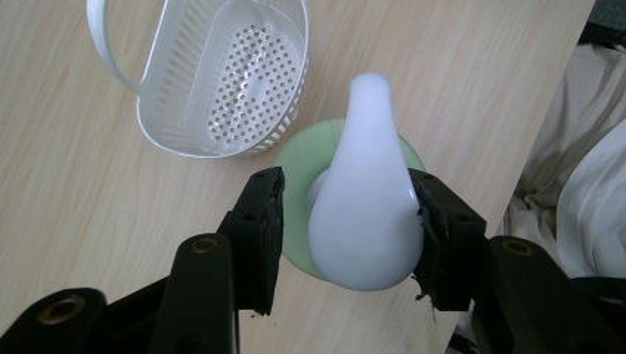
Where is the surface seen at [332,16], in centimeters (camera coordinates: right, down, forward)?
(2.0, -16.4, 32.7)

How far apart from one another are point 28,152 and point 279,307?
0.322 meters

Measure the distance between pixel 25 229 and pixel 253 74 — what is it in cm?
30.5

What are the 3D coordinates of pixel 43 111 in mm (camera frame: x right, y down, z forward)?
(-294, -72, 347)

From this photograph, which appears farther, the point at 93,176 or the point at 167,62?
the point at 93,176

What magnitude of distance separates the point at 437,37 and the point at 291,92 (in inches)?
6.19

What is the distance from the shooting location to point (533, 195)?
16.42 inches

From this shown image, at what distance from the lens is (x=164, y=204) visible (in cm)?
34.2

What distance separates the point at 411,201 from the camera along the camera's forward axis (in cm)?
9.0

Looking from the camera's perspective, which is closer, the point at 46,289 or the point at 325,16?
the point at 325,16

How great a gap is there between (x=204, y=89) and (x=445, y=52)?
24.5 cm

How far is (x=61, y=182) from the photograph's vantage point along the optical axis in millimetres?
348

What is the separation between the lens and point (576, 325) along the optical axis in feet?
0.163

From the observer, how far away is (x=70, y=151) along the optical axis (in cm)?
34.6

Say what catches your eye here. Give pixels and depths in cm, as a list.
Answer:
- basket (223, 81): 33.3 cm

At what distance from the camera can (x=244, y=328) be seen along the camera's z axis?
33.8 centimetres

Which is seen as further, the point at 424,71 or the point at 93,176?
the point at 93,176

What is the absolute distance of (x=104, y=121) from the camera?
1.127 feet
